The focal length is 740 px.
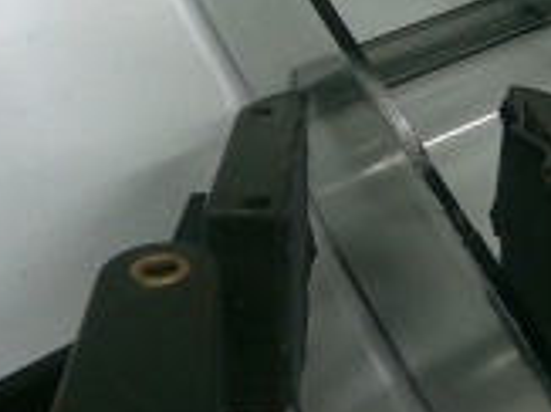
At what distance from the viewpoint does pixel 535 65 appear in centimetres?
15.6

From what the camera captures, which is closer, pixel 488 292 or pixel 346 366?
pixel 488 292

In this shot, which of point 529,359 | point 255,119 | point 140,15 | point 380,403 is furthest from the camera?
point 140,15

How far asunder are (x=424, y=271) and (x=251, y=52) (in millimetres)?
50

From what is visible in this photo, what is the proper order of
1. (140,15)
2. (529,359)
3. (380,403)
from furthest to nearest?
(140,15) → (380,403) → (529,359)

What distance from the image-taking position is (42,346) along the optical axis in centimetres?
11.4

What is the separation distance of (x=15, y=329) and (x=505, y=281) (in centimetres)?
7.5

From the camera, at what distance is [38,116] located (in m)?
0.129

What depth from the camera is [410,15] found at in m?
0.157

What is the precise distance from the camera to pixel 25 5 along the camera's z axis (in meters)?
0.138

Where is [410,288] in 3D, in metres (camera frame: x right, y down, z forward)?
(0.017, 0.010, 0.090)

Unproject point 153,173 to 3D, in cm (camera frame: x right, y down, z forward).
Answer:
(-2.0, -0.6, 12.6)

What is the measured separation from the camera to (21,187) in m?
0.124

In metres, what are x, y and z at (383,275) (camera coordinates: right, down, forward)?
(0.014, 0.009, 0.097)

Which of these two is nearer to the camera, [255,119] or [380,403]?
[255,119]

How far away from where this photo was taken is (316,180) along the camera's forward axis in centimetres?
10.8

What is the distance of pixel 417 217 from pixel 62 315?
6.1 centimetres

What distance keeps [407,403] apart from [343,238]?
0.029 metres

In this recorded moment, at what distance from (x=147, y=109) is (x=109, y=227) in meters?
0.023

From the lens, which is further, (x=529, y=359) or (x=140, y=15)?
(x=140, y=15)

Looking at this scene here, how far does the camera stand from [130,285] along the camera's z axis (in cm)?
7.0

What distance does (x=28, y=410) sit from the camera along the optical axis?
0.070 m

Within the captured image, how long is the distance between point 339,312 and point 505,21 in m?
0.082
